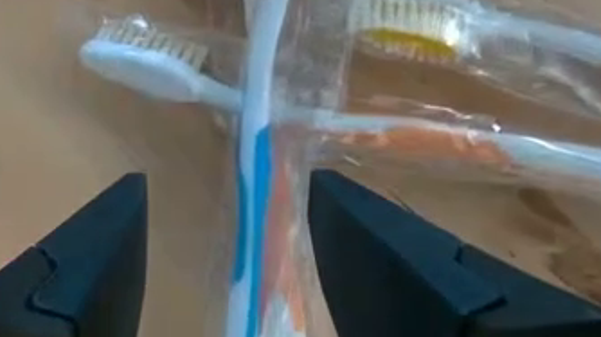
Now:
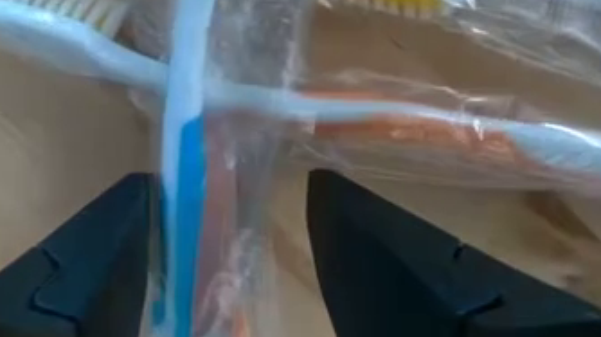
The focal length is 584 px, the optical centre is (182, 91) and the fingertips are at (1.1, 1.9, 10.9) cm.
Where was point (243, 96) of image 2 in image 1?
[301, 115]
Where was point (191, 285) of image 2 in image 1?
[268, 258]
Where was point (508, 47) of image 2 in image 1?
[504, 84]
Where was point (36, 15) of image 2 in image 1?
[143, 54]
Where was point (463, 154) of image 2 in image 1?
[459, 157]
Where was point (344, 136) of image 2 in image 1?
[372, 144]
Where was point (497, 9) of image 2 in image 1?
[496, 57]
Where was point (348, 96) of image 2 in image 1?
[377, 114]
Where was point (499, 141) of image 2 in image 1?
[485, 148]
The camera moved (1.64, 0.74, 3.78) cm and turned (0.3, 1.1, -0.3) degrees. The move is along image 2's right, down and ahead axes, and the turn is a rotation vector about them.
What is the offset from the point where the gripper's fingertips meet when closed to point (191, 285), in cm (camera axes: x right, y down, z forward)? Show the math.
In image 1: (268, 258)
Lens distortion: small
Corrected for the turn = (268, 258) rotated by (-0.3, -1.1, 0.3) degrees = (256, 261)
Parallax in x = 256 - 191 = 65 px
Pixels from centre = 256 - 182 = 74 px
Depth = (focal length · move right - pixels from centre · move ahead) / parallax = (584 · 1.64 - 74 · 3.78) / 65 = (957.76 - 279.72) / 65 = 678.04 / 65 = 10.4 cm
Right of the camera = (x - centre x) · depth / focal length = (191 - 182) · 10.4 / 584 = 0.2 cm
Down from the camera = (y - centre y) · depth / focal length = (285 - 91) · 10.4 / 584 = 3.5 cm
Offset = (right, down, depth) - fingertips = (0.2, 3.5, 10.4) - (1.1, 1.9, 10.9) = (-0.9, 1.6, -0.5) cm
Is that point where the fingertips would close? maybe
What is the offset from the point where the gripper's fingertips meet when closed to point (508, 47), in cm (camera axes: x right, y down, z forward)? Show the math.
In image 1: (504, 84)
Lens distortion: small
Corrected for the turn = (504, 84) rotated by (-0.3, -1.1, 0.3) degrees = (490, 89)
Parallax in y = 89 - 47 = 42 px
Pixels from centre = 89 - 91 = -2 px
Depth = (focal length · move down - pixels from centre · move ahead) / parallax = (584 · 0.74 - (-2) · 3.78) / 42 = (432.16 - (-7.56)) / 42 = 439.72 / 42 = 10.5 cm
Right of the camera = (x - centre x) · depth / focal length = (508 - 182) · 10.5 / 584 = 5.9 cm
Down from the camera = (y - centre y) · depth / focal length = (47 - 91) · 10.5 / 584 = -0.8 cm
Offset = (right, down, depth) - fingertips = (5.9, -0.8, 10.5) - (1.1, 1.9, 10.9) = (4.8, -2.7, -0.4) cm
Is that point where the fingertips would close? no
